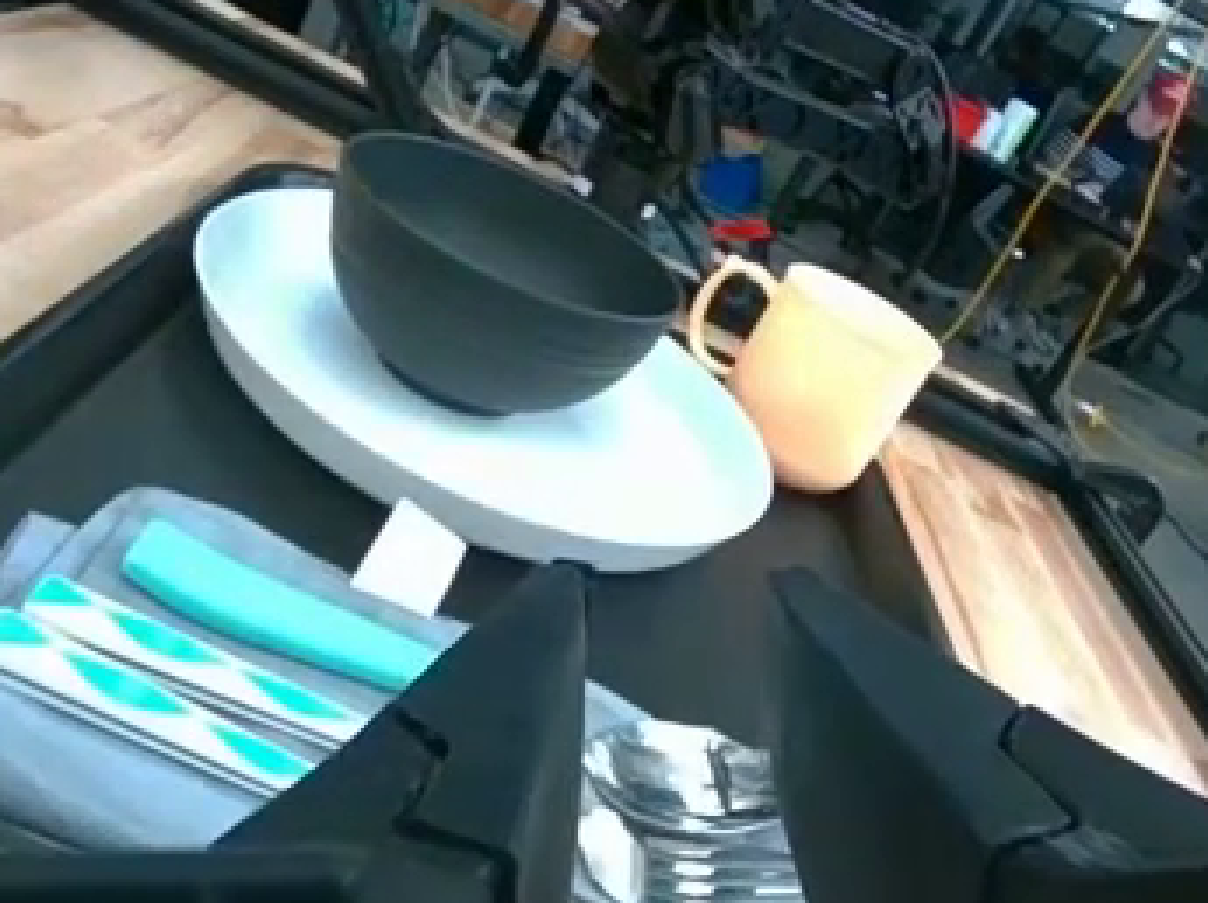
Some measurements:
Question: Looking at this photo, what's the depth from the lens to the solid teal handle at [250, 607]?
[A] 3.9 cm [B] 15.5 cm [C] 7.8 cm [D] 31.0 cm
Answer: D

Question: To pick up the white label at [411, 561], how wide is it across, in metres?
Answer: 0.026 m

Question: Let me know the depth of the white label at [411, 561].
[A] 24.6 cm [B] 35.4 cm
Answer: B

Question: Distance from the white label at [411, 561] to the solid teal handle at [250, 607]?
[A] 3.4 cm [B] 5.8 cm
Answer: B

